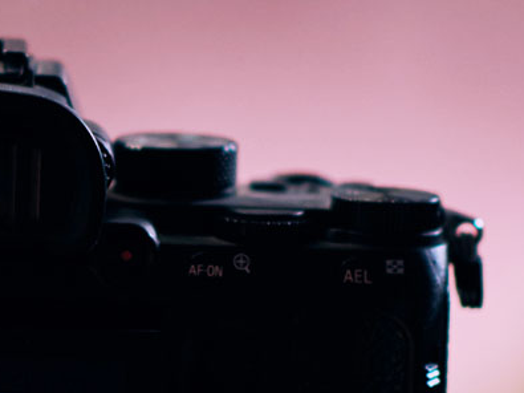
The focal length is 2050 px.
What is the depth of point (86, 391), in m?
0.30
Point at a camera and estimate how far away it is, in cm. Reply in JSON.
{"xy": [55, 339], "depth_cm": 30.1}
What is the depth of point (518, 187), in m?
0.48
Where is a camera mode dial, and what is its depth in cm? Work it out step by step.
Pixel: (175, 165)
Edges: (114, 163), (236, 166)
Size in pixels = sqrt((236 - 114)**2 + (166 - 163)**2) = 122 px
True size ~ 1.9 cm
Depth = focal length * true size / size in pixels = 2050 * 1.9 / 122 = 31.9 cm
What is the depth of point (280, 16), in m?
0.47
